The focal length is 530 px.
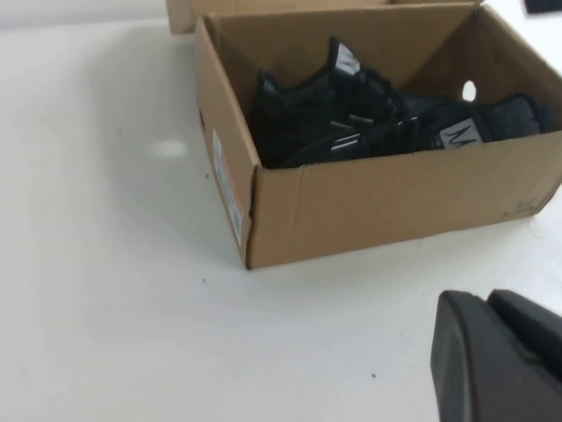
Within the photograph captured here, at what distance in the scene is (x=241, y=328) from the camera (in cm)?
44.4

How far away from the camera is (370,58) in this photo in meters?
0.609

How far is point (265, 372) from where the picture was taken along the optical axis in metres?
0.422

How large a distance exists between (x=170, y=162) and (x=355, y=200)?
0.221 meters

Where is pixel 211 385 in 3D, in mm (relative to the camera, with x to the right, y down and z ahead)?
(-51, 125, 411)

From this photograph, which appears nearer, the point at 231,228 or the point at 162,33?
the point at 231,228

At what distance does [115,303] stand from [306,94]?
0.868 feet

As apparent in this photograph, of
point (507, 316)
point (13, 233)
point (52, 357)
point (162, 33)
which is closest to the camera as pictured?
point (507, 316)

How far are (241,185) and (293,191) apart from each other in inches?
1.86

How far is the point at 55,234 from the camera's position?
491 millimetres

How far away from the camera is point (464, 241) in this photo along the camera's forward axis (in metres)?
0.533

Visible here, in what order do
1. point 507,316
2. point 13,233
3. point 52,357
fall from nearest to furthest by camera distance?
point 507,316
point 52,357
point 13,233

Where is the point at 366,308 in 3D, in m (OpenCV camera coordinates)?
(0.078, 0.075, 0.468)

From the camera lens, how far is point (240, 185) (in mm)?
436

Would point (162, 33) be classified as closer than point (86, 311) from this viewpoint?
No

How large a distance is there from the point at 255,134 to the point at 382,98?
133 millimetres

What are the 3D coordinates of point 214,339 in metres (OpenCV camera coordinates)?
(-0.051, 0.096, 0.436)

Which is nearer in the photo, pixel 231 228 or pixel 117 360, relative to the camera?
pixel 117 360

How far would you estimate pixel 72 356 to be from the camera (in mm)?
418

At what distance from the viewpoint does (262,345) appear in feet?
1.432

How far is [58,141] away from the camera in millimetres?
570

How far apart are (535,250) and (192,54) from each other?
471 millimetres

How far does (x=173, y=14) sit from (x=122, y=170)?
232mm
